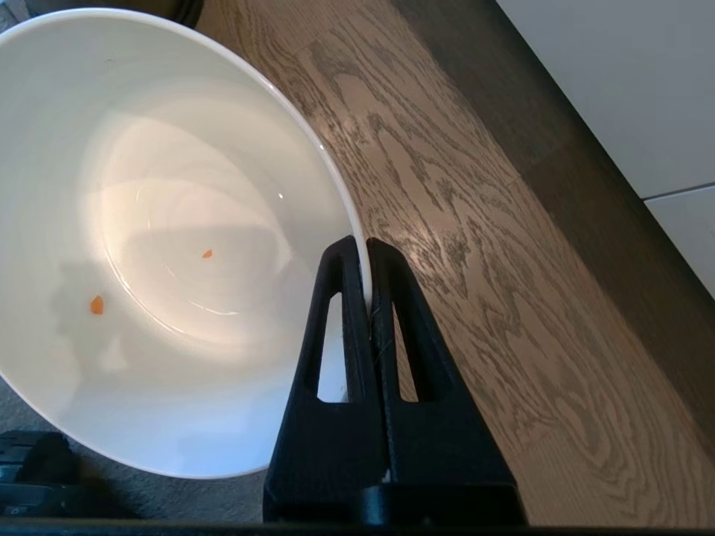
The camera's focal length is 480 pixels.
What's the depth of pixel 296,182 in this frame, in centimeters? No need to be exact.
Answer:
15
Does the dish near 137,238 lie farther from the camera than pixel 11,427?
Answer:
No
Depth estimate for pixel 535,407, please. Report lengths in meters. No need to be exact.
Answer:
0.66
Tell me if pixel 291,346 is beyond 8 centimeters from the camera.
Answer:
Yes
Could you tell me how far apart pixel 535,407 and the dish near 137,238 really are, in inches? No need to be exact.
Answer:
25
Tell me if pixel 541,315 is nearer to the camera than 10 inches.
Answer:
No
